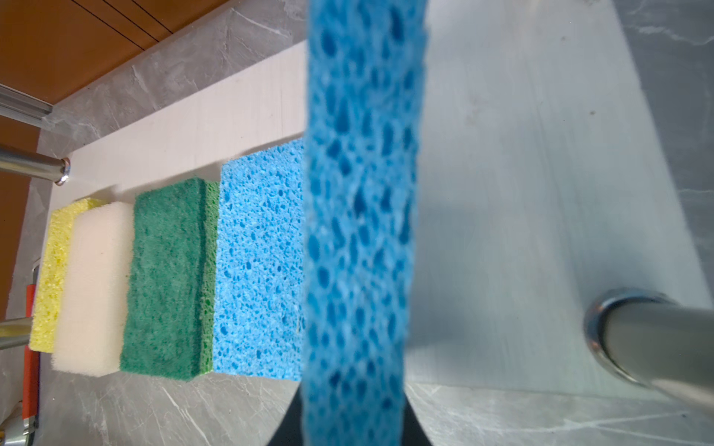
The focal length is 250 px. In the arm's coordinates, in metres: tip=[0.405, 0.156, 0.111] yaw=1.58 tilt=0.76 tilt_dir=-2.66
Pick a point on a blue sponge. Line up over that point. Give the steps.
Blue sponge: at (259, 326)
Where the gripper would land: (379, 337)
Offset right in the image: about -0.071 m
Offset up in the image: about 0.001 m
Image right, in the arm's axes = (cos(yaw), sin(yaw)) = (cos(1.58), sin(1.58)) = (-0.009, 1.000)
Image up, in the arm's axes = (-sin(yaw), cos(yaw)) = (-1.000, -0.009)
Move = offset right * image right + offset up * image up = -0.071 * (-0.009, 1.000) + 0.001 * (-1.000, -0.009) = (0.000, -0.071) m
Target = tip + move = (0.405, 0.156) + (0.000, -0.071) = (0.405, 0.085) m
Length of the move = sqrt(0.000^2 + (-0.071)^2) = 0.071 m
Lined up to begin with (within 0.02 m)? 0.071 >= 0.02, so no
